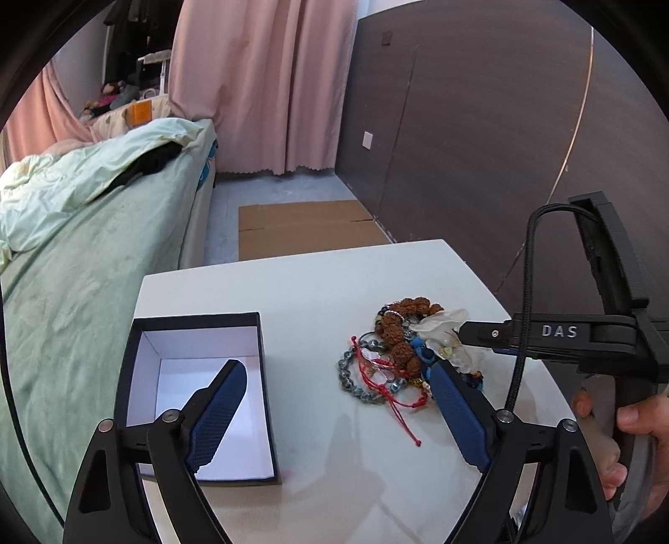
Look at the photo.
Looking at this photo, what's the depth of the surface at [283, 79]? 103.4 cm.
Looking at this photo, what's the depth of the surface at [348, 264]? 31.6 cm.
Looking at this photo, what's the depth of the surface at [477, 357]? 19.9 cm.
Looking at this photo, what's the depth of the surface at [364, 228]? 121.6 cm.
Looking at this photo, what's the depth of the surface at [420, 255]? 34.8 cm.
